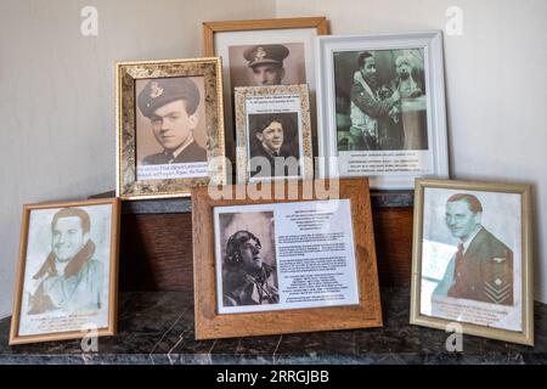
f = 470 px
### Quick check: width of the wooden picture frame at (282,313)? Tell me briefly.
Best guess: 33.5 cm.

